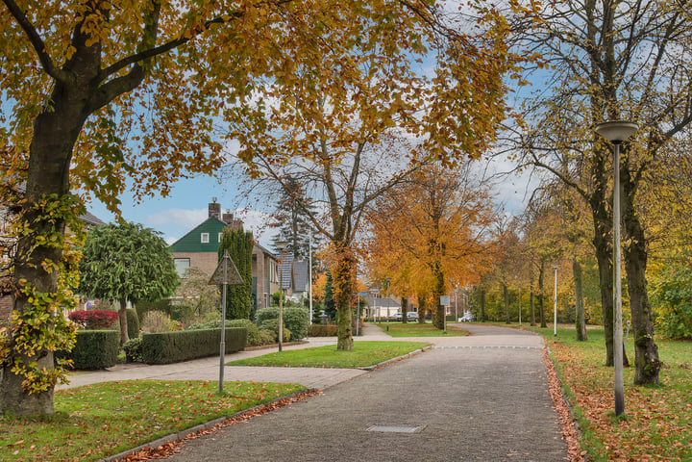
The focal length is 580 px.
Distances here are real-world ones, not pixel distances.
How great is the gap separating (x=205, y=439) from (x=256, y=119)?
6.46 m

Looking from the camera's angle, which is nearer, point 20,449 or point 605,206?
point 20,449

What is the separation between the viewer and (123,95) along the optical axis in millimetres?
12664

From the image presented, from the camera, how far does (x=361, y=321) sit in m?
50.2

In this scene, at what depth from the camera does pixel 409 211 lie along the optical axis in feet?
83.4

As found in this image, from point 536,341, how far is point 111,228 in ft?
72.8

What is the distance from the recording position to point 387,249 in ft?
78.0

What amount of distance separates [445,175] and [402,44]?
17931mm

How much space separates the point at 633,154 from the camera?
12.1m

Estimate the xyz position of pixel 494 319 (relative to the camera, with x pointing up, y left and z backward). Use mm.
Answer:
(-11223, -18951, -74562)

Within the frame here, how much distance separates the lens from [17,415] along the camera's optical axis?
8.08m

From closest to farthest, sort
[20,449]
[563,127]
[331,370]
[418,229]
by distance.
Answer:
[20,449] → [563,127] → [331,370] → [418,229]

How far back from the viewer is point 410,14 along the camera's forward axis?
34.1 feet

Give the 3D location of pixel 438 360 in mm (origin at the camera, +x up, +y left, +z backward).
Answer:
(-4674, -3354, -21125)

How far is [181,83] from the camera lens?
42.1ft

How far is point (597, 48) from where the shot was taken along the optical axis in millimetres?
12156

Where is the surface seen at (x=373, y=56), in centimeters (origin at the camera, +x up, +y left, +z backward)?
(286, -45, -957)

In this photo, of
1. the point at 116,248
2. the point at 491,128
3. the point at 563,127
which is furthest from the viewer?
the point at 116,248

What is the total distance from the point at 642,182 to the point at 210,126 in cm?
955

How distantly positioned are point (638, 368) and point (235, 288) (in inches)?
1086

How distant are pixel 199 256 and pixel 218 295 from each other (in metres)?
19.4

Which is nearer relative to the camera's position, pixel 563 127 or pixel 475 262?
pixel 563 127

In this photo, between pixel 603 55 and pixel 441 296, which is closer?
pixel 603 55
